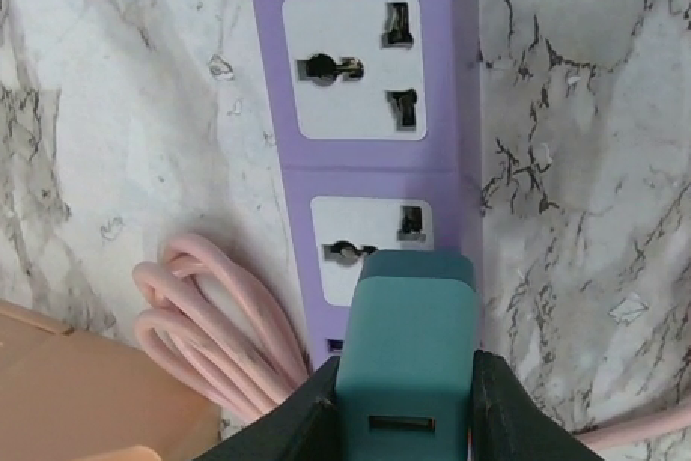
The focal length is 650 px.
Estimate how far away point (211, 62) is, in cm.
19.6
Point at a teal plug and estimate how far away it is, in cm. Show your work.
Pixel: (405, 354)
Edges: (338, 375), (470, 384)
Span in pixels = sqrt((470 - 338)^2 + (384 - 375)^2) = 132 px
Physical span ≈ 2.4 cm
Distance = focal length * physical span / span in pixels = 650 * 2.4 / 132 = 11.8 cm
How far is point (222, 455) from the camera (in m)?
0.088
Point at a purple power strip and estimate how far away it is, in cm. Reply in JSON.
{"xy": [368, 166], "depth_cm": 16.7}
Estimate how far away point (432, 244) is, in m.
0.174
